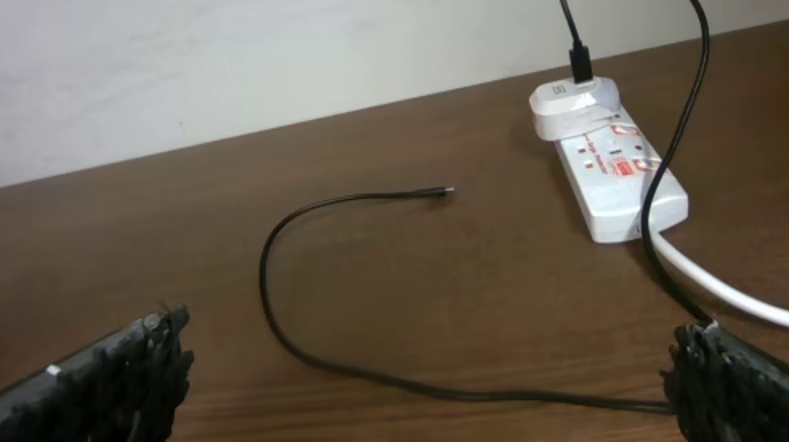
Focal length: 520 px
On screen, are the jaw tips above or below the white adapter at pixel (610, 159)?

The jaw tips appear below the white adapter at pixel (610, 159) in the photo.

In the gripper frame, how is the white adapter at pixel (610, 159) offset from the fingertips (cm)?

Go 12.7 centimetres to the right, 9.1 centimetres down and 27.2 centimetres forward.

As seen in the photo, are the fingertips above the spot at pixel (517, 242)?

No.

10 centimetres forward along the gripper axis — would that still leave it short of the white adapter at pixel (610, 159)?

Yes

